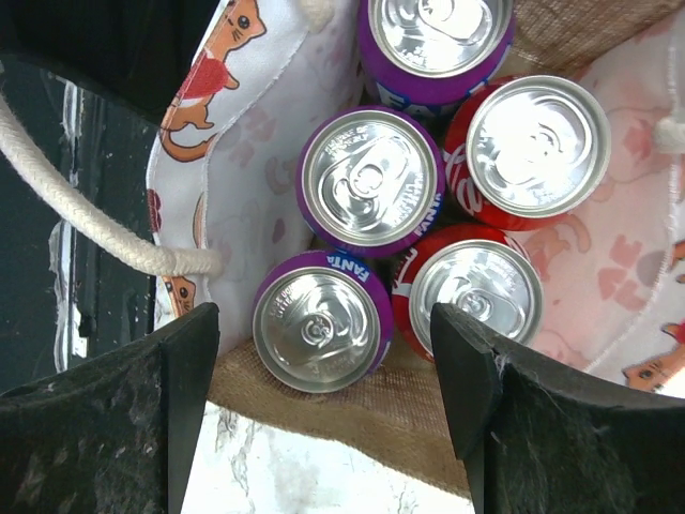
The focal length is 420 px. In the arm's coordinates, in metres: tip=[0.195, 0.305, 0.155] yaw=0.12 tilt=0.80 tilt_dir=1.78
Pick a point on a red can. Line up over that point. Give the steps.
Red can: pixel (469, 267)
Spot straight below the gripper: (333, 297)
Error right in the image ≈ 0.055 m
Error up in the image ≈ 0.014 m
Image right, in the arm's axes = (cos(yaw), sin(yaw)) = (cos(0.12), sin(0.12)) = (0.993, 0.120)
Image up, in the arm's axes = (-sin(yaw), cos(yaw)) = (-0.120, 0.993)
Move = error right · image right + error up · image up = 0.055 · (0.993, 0.120) + 0.014 · (-0.120, 0.993) = (0.053, 0.021) m
Goal = tip + move = (0.195, 0.305) + (0.053, 0.021) = (0.248, 0.326) m
Length of the move = √(0.053² + 0.021²) = 0.057 m
Already lined up (within 0.02 m)? 0.057 ≥ 0.02, so no
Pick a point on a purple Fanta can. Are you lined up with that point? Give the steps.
Purple Fanta can: pixel (429, 50)
Spot straight below the gripper: (333, 297)
Error right in the image ≈ 0.039 m
Error up in the image ≈ 0.097 m
Image right, in the arm's axes = (cos(yaw), sin(yaw)) = (cos(0.12), sin(0.12)) = (0.993, 0.120)
Image up, in the arm's axes = (-sin(yaw), cos(yaw)) = (-0.120, 0.993)
Move = error right · image right + error up · image up = 0.039 · (0.993, 0.120) + 0.097 · (-0.120, 0.993) = (0.027, 0.101) m
Goal = tip + move = (0.195, 0.305) + (0.027, 0.101) = (0.222, 0.406) m
Length of the move = √(0.027² + 0.101²) = 0.105 m
Lined up (within 0.02 m)? 0.105 ≥ 0.02, so no
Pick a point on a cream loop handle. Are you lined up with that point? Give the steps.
Cream loop handle: pixel (136, 252)
Spot straight below the gripper: (333, 297)
Error right in the image ≈ -0.061 m
Error up in the image ≈ 0.022 m
Image right, in the arm's axes = (cos(yaw), sin(yaw)) = (cos(0.12), sin(0.12)) = (0.993, 0.120)
Image up, in the arm's axes = (-sin(yaw), cos(yaw)) = (-0.120, 0.993)
Move = error right · image right + error up · image up = -0.061 · (0.993, 0.120) + 0.022 · (-0.120, 0.993) = (-0.063, 0.015) m
Goal = tip + move = (0.195, 0.305) + (-0.063, 0.015) = (0.132, 0.320) m
Length of the move = √((-0.063)² + 0.015²) = 0.065 m
Lined up (within 0.02 m)? 0.065 ≥ 0.02, so no
